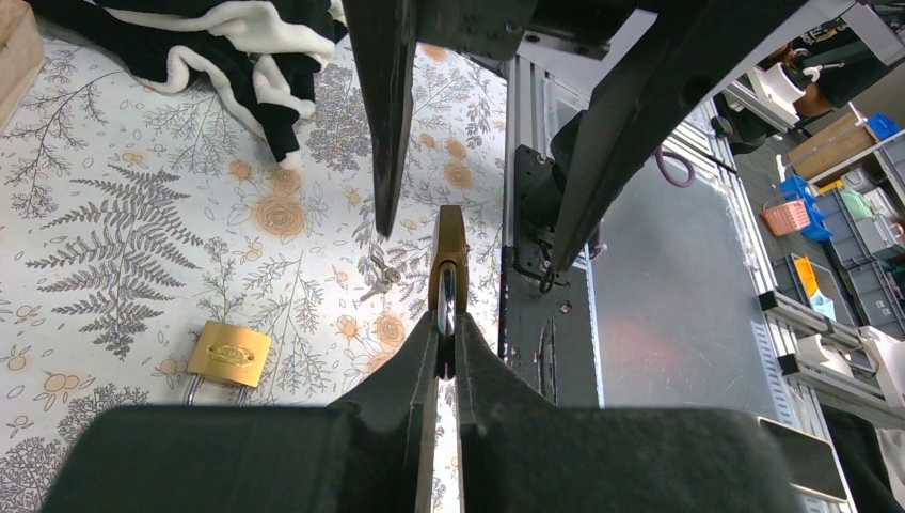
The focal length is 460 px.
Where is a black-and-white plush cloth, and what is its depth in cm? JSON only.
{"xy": [258, 43], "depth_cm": 42.7}
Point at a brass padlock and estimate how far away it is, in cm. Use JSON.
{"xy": [231, 352], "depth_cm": 32.4}
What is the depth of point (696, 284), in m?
0.692
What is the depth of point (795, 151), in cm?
365.5
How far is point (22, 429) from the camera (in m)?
0.268
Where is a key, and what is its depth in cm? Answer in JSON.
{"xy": [381, 288], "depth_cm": 42.7}
